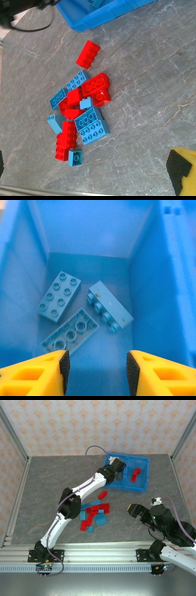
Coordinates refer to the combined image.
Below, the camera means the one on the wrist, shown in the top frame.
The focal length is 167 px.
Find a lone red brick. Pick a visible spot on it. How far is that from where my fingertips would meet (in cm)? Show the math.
Where the fingertips would meet: pixel (84, 154), depth ≈ 9.3 cm
Lone red brick: pixel (87, 53), depth ≈ 39.9 cm
Ahead = object depth − fingertip depth = 39.9 − 9.3 = 30.6 cm
Right of the fingertips ≈ 0.9 cm
Down from the fingertips ≈ -12.7 cm
Distance = √(ahead² + right² + down²) = √(30.6² + 0.9² + (-12.7)²) = 33.1 cm
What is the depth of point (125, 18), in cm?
37.8
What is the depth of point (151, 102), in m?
0.31
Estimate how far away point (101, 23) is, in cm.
39.6
